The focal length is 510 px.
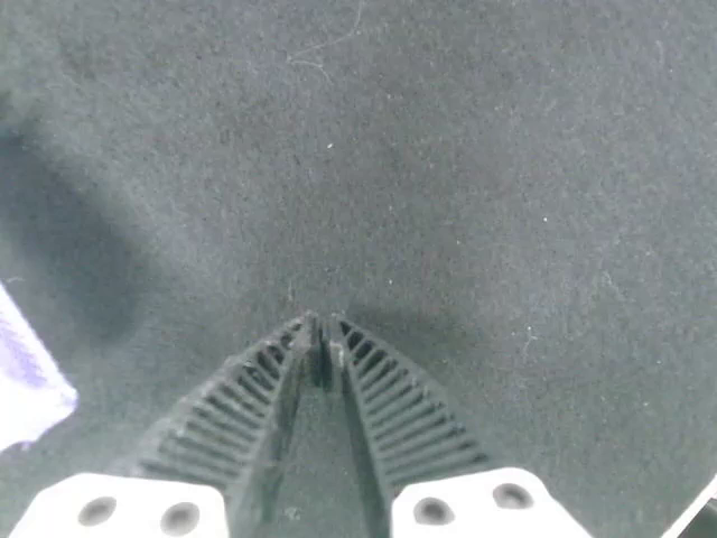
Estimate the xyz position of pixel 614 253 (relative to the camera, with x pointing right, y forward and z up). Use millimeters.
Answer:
(71, 139, 3)

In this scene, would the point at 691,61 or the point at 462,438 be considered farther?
the point at 691,61

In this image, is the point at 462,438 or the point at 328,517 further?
the point at 328,517

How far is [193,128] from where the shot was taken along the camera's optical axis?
0.128 meters

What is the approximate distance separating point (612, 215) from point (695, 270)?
0.094 ft

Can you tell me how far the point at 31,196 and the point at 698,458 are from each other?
0.622ft

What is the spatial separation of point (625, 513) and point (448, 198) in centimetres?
10.0

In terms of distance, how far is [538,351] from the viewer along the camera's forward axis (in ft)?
0.453

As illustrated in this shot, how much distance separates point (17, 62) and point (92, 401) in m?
0.085

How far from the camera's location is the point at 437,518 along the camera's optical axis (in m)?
0.075

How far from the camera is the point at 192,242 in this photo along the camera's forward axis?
0.425 ft

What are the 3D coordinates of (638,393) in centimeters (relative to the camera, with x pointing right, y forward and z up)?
(7.9, 14.1, -3.6)

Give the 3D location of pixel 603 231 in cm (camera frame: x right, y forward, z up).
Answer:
(6.8, 13.8, 0.9)

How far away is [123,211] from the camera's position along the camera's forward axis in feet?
0.417

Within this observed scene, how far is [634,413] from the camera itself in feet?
0.461

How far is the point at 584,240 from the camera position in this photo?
138 millimetres

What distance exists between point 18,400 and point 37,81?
3.08 inches

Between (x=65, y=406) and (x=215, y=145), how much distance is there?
7.5 centimetres

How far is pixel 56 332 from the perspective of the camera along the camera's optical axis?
12.7 centimetres

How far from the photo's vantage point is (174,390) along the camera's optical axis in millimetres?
130
